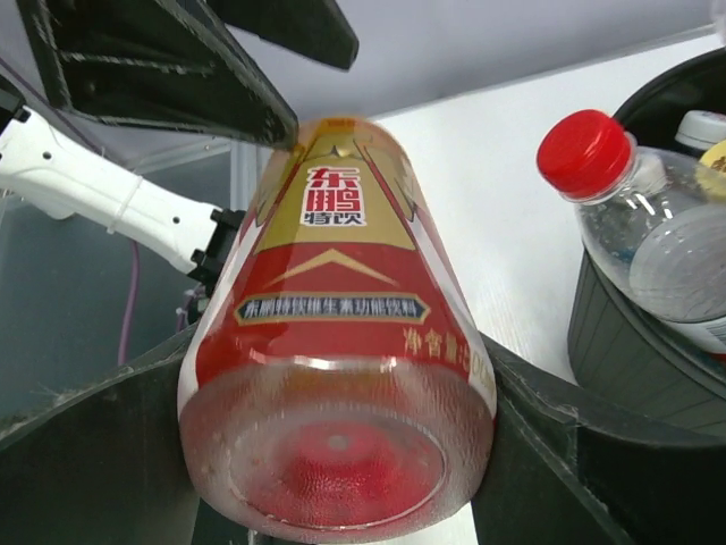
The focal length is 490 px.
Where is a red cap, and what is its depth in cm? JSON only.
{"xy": [583, 156], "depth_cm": 17.9}
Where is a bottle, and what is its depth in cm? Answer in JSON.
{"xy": [686, 246], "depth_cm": 19.6}
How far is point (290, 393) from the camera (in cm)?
8.6
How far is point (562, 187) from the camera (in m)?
0.189
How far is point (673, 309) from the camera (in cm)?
21.7
